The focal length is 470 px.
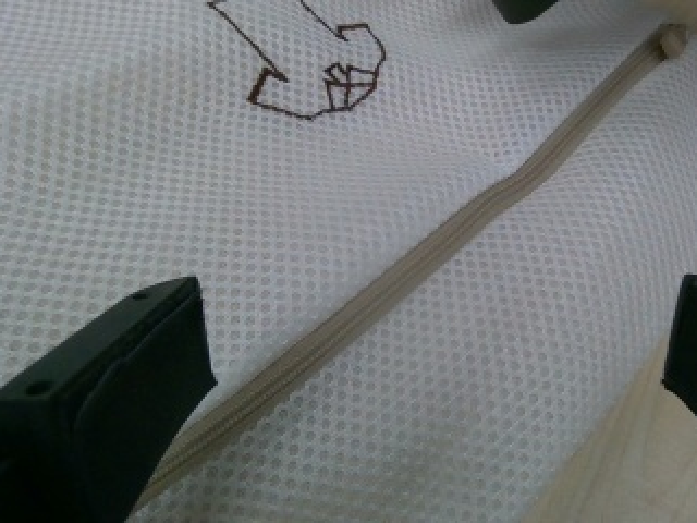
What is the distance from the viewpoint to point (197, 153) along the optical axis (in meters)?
0.162

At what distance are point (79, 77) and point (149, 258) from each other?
0.244 ft

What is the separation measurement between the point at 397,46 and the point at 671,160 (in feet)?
0.399

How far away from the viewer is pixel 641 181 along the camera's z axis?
17.5 cm

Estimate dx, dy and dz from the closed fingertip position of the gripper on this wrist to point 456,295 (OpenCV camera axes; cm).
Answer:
(1.4, 0.4, 3.7)

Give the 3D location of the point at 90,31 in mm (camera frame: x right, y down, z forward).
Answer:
(-93, -83, 177)

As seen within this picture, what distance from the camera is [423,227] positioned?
156mm

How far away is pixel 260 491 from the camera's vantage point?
0.398 feet

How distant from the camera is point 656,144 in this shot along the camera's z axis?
0.183 m

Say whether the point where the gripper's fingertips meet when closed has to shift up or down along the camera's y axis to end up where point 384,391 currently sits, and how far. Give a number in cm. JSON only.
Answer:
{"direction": "down", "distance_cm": 3.0}

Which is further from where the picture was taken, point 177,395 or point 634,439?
point 634,439

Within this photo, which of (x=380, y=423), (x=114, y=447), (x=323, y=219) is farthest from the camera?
(x=323, y=219)

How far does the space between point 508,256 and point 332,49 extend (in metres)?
0.105

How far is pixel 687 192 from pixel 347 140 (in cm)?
13.7

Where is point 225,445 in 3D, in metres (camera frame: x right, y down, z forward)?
(-0.031, 0.048, 0.124)

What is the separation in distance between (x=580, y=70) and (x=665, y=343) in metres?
0.119

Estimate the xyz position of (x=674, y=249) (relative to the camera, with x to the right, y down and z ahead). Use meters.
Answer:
(0.121, -0.004, 0.165)

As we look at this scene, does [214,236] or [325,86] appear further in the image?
[325,86]

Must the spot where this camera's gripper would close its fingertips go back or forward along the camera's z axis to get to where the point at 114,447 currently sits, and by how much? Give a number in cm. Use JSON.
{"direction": "back", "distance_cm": 4.1}

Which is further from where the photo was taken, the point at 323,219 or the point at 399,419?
the point at 323,219

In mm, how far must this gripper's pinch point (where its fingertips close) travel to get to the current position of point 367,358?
37

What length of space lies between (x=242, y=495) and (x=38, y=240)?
9.4 centimetres

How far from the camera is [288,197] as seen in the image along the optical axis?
0.158 metres

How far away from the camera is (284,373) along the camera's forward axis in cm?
13.3

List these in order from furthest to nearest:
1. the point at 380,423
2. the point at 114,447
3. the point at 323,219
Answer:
the point at 323,219 > the point at 380,423 > the point at 114,447

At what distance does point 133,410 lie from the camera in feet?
0.243

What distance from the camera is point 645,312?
0.503 feet
